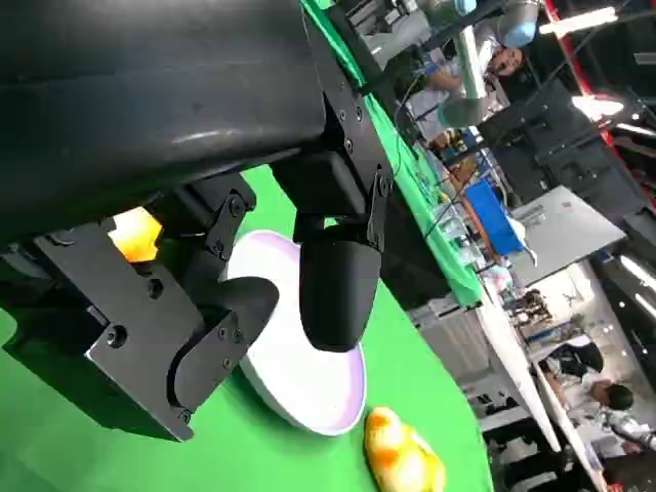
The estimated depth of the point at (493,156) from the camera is 226.4 cm.
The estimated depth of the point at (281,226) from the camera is 48.4 cm.
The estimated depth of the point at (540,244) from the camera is 143.7 cm.
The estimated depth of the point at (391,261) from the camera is 115.8 cm.
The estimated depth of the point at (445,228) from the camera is 113.2 cm.
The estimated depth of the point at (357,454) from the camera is 37.5 cm.
